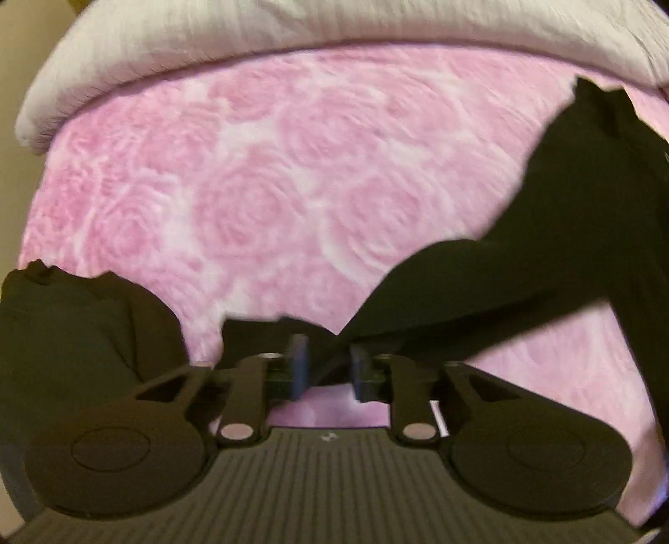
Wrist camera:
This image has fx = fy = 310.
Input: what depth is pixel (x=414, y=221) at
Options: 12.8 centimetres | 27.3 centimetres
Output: 27.3 centimetres
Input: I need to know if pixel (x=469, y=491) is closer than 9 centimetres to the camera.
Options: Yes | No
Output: Yes
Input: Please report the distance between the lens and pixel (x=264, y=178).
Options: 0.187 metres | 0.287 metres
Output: 0.287 metres
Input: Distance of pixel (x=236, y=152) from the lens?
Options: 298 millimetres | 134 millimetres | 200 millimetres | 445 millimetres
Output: 298 millimetres
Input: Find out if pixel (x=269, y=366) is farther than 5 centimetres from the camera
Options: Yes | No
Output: Yes
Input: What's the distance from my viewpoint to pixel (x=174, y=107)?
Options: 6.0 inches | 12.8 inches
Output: 12.8 inches
